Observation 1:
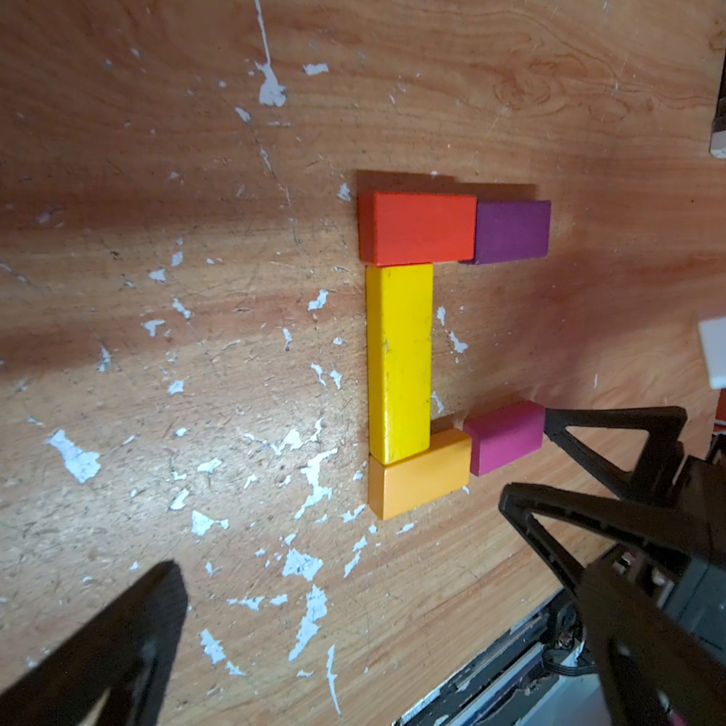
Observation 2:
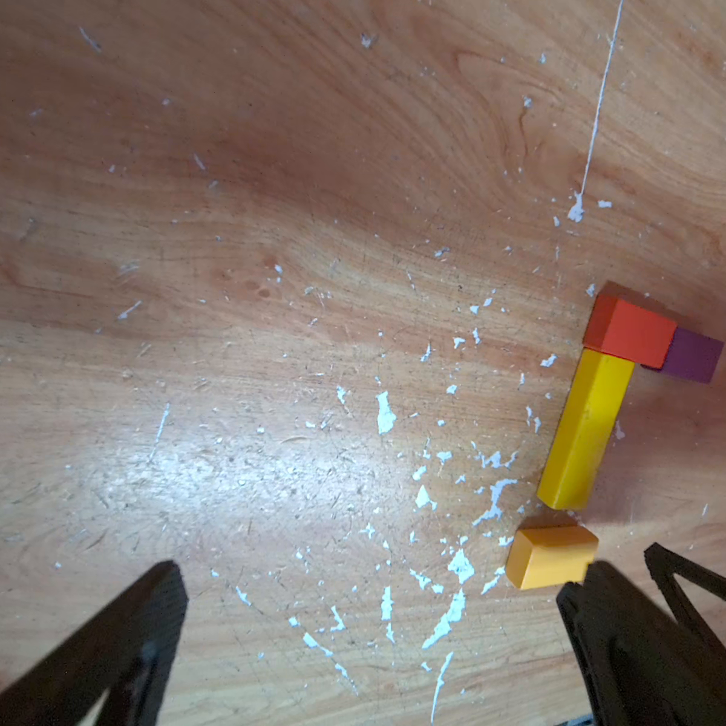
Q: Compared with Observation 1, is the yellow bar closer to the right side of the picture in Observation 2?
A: Yes
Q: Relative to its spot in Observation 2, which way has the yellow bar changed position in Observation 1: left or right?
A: Left
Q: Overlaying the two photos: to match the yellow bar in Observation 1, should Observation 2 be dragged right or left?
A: Left
